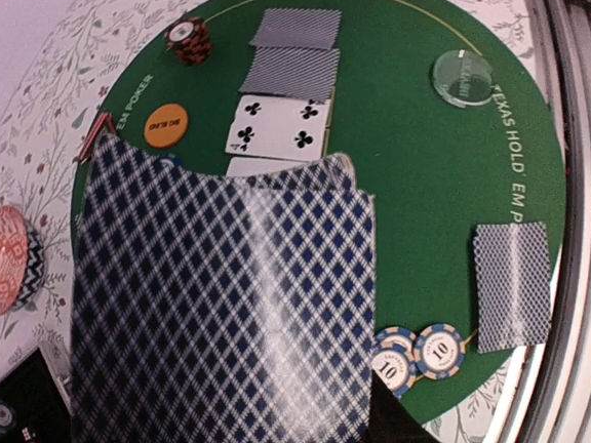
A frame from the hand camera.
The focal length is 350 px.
**To pick up the orange disc, how wide is it across in millimeters?**
About 48 millimeters across.

**Give an estimate of the overall length of the card @ 275,127. (in millimeters)**
I'd guess 85 millimeters.

**What is the depth value of the card @ 275,127 in millimeters?**
About 299 millimeters.

**How far does the camera sit from the orange disc in millimeters?**
Roughly 330 millimeters.

